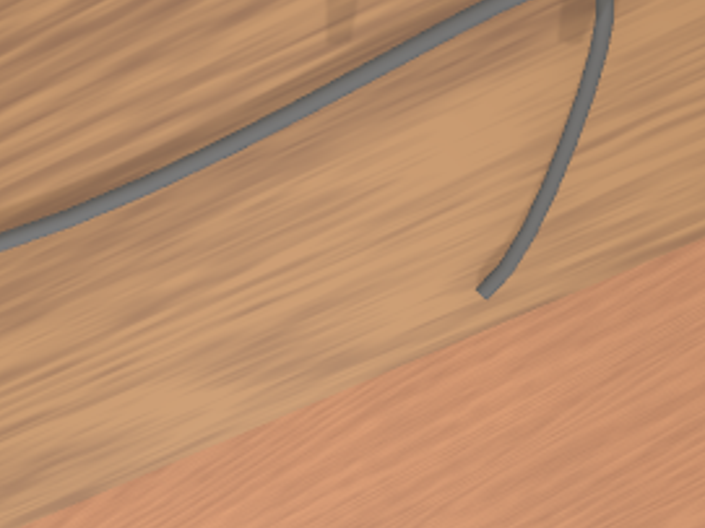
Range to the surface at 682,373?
It's roughly 21.6cm from the lens.
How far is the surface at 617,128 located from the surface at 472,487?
Roughly 12.2cm in a straight line.
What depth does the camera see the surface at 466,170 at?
About 21.1cm from the camera.
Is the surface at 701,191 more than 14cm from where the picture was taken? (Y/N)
Y
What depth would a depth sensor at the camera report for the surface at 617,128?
About 20.8cm from the camera.
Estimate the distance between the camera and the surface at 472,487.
Looks like 22.2cm.
